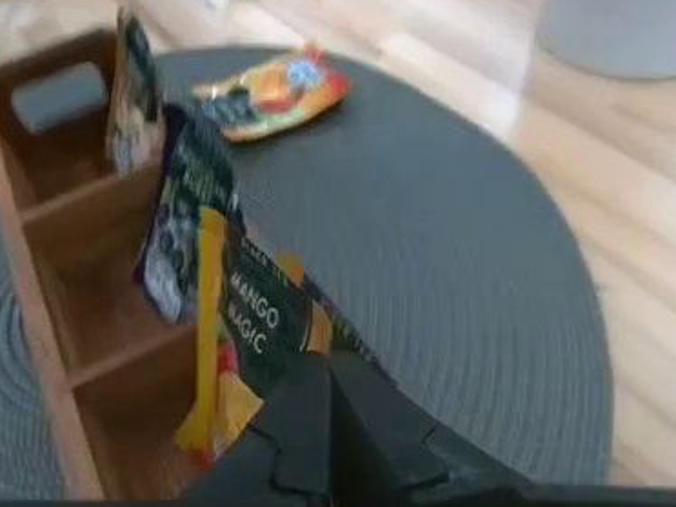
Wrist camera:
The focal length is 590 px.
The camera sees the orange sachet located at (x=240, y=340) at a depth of 13.7 cm.
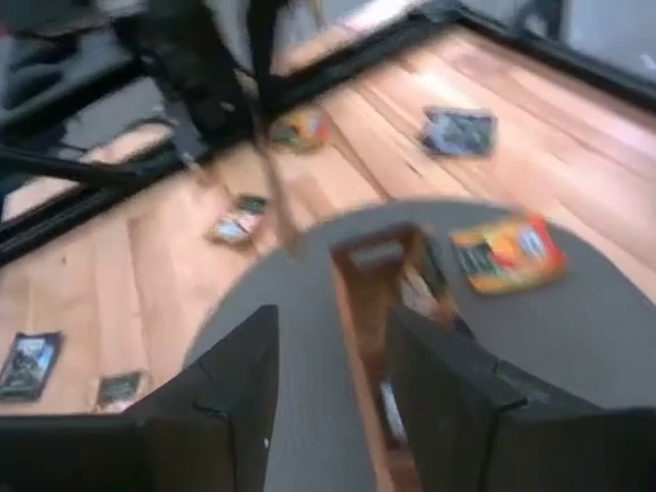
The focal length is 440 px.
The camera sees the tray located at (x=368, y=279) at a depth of 37.1 cm.
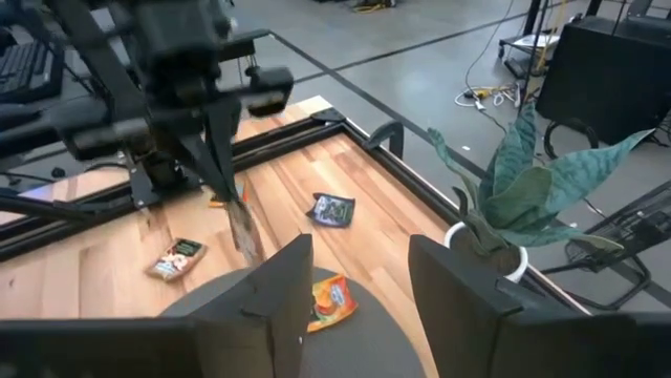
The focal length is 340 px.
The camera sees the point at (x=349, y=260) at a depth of 49.4 cm.
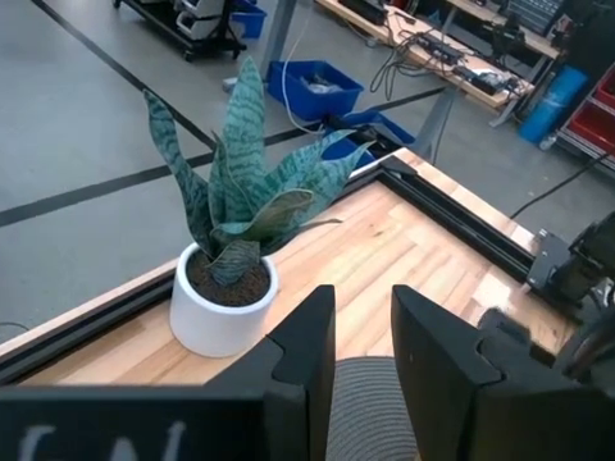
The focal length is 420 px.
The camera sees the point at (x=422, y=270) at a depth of 60.5 cm.
